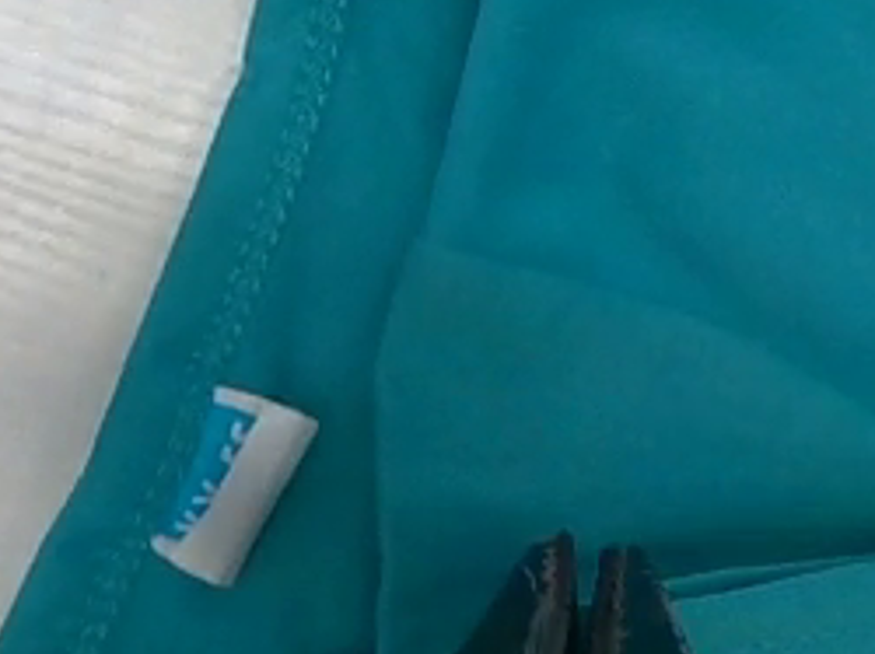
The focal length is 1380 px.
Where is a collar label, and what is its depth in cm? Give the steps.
Pixel: (229, 484)
Edge pixels: (194, 579), (271, 399)
Apparent size = sqrt((271 - 194)^2 + (579 - 399)^2) = 196 px
Physical size ≈ 2.6 cm
Depth = focal length * physical size / apparent size = 1380 * 2.6 / 196 = 18.3 cm
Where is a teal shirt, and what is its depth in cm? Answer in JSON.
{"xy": [761, 222], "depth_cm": 19.7}
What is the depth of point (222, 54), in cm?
18.8
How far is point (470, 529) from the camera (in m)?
0.186
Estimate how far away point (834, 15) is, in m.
0.199
